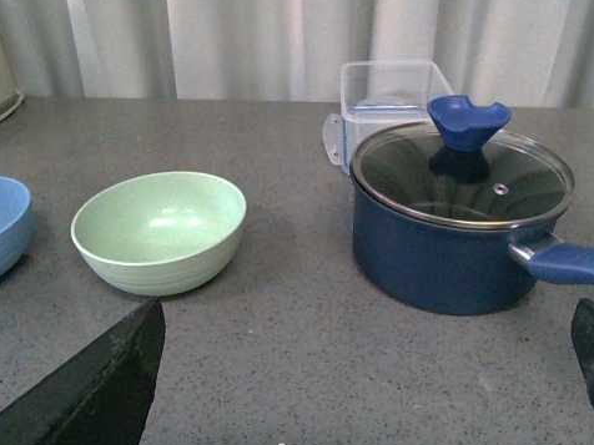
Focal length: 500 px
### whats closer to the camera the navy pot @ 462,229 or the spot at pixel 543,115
The navy pot @ 462,229.

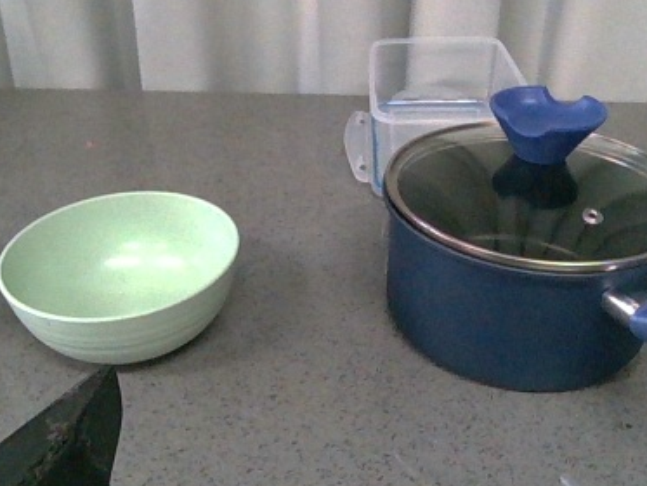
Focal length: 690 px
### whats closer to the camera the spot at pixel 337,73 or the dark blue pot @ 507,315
The dark blue pot @ 507,315.

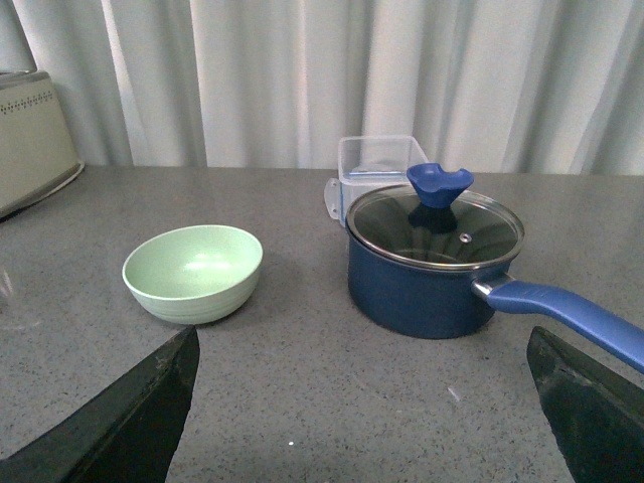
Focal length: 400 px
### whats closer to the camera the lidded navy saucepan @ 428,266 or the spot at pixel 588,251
The lidded navy saucepan @ 428,266.

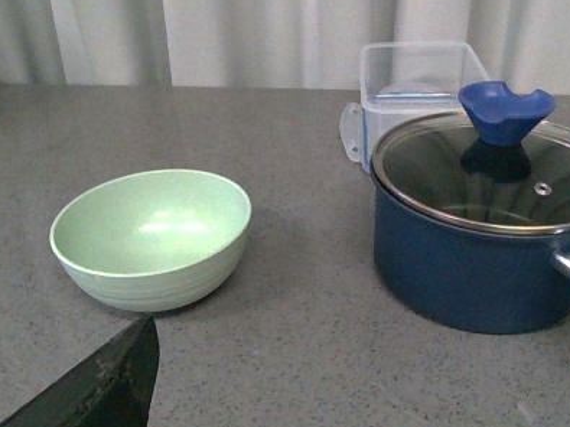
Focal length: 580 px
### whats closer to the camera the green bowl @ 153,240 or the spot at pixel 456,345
The spot at pixel 456,345.

